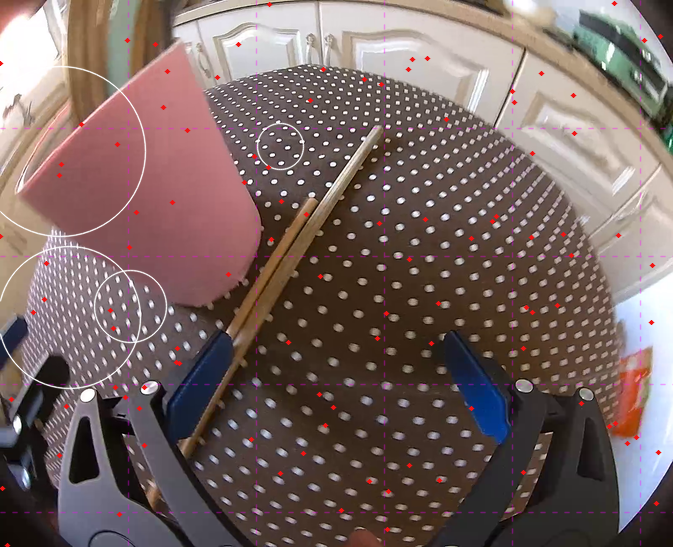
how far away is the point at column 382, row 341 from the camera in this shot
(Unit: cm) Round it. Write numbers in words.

twelve centimetres

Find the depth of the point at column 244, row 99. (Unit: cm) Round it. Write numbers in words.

twenty-one centimetres

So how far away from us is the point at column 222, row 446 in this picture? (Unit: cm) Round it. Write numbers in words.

nine centimetres

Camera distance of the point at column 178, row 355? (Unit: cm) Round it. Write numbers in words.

eleven centimetres

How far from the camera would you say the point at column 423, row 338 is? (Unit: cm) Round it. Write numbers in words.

twelve centimetres

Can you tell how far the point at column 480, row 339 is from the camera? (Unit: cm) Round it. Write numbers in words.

eleven centimetres

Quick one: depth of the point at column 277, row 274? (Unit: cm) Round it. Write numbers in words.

thirteen centimetres

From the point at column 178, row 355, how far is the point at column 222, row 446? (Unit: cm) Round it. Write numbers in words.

five centimetres

